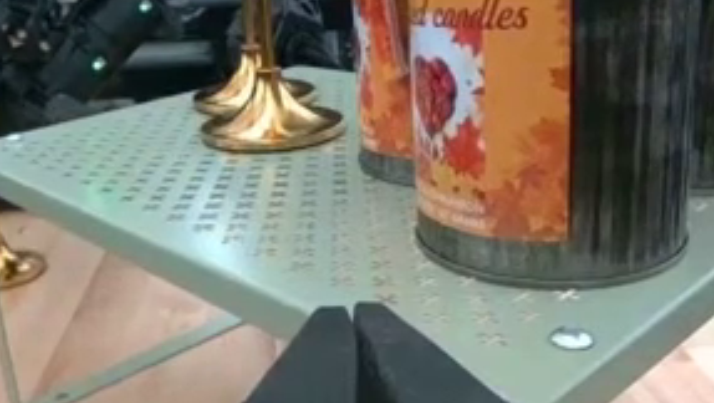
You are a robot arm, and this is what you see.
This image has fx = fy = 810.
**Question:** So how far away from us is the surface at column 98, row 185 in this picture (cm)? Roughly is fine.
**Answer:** 31 cm.

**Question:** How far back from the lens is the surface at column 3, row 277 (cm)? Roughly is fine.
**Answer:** 60 cm.

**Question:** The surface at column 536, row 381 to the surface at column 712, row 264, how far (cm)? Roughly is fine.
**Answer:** 7 cm.

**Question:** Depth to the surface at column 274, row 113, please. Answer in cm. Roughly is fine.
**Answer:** 36 cm.

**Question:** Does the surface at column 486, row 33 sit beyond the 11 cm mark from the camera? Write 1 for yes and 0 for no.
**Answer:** 1

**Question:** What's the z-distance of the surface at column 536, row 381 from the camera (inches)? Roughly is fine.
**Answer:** 6 in.

